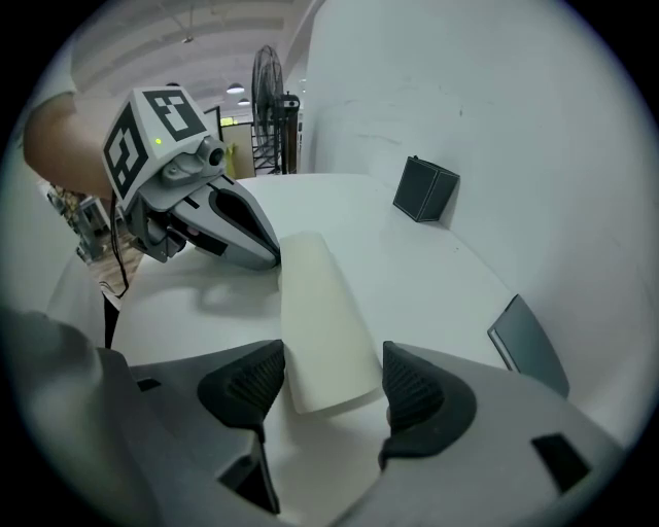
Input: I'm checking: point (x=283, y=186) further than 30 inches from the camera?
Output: No
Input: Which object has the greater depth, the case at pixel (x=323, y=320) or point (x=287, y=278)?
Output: point (x=287, y=278)
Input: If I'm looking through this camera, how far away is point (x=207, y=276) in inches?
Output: 6.9
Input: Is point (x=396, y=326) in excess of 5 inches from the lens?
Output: Yes
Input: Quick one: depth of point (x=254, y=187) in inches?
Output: 15.0
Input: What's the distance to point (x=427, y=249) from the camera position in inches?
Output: 10.2
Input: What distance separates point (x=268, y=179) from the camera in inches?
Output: 16.9
